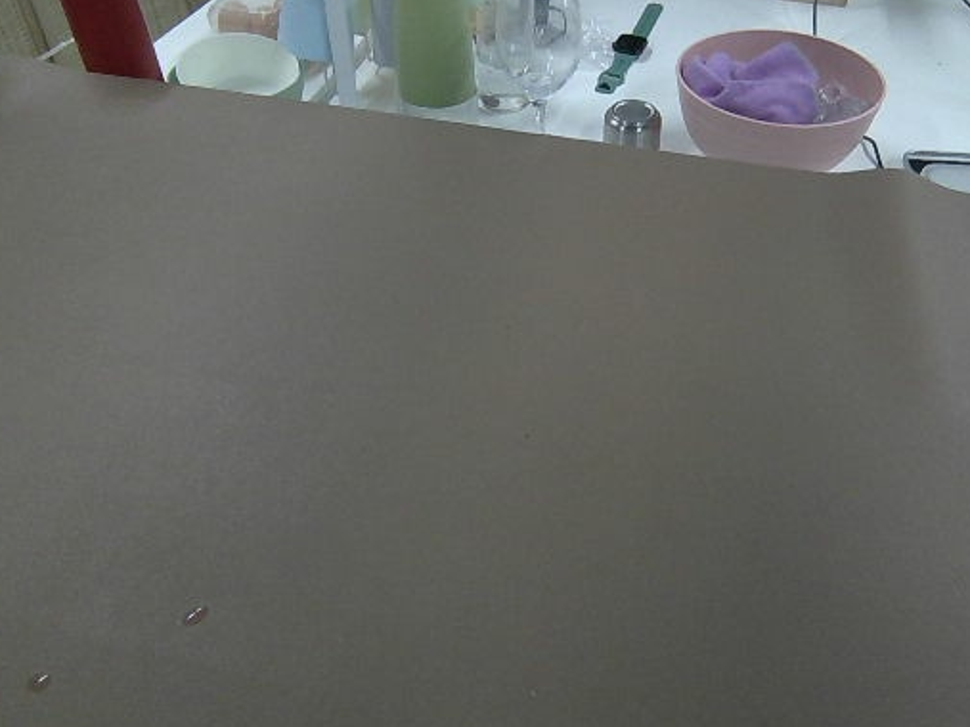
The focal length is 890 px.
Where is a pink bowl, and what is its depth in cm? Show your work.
Location: (729, 136)
Edges: (679, 85), (876, 110)
Size in pixels = √((876 − 679)² + (110 − 85)²) = 199 px
Real size ≈ 18.6 cm
Depth = focal length × real size / size in pixels = 890 × 18.6 / 199 = 83.2 cm
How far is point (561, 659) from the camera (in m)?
0.40
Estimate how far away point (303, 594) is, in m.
0.42
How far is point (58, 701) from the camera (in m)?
0.38
